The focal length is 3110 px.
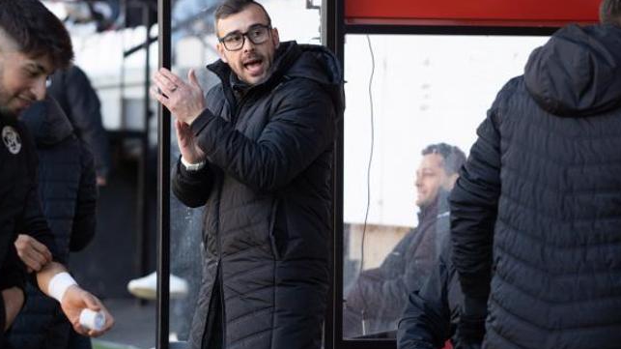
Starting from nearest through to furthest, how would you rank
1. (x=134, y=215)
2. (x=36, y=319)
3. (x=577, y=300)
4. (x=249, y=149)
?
(x=577, y=300) → (x=249, y=149) → (x=36, y=319) → (x=134, y=215)

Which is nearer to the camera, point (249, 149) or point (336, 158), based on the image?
point (249, 149)

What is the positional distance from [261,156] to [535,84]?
1.67m

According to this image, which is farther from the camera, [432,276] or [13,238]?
[432,276]

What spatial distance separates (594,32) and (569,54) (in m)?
0.12

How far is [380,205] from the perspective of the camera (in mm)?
13135

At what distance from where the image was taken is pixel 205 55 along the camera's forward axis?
1343 centimetres

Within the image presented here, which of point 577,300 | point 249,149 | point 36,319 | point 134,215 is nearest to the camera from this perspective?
point 577,300

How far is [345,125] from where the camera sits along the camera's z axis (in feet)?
42.8

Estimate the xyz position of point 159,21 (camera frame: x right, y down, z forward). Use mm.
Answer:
(-559, -566, 11518)

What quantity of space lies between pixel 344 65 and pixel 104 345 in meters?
9.22

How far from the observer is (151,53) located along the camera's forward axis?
2397 cm

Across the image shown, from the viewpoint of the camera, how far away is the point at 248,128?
9.70 meters

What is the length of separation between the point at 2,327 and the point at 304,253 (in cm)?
198

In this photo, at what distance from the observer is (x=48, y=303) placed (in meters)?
11.5

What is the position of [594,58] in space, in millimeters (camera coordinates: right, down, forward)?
(685, -279, 7495)

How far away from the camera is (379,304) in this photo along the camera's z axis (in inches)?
516

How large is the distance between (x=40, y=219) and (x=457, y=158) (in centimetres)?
509

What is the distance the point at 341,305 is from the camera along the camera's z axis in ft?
41.6

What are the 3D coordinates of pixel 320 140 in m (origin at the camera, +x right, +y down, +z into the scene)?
(0.03, -0.10, 9.55)

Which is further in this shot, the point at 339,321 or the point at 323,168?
the point at 339,321

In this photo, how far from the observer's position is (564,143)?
7.59m

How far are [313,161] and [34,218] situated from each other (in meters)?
1.60
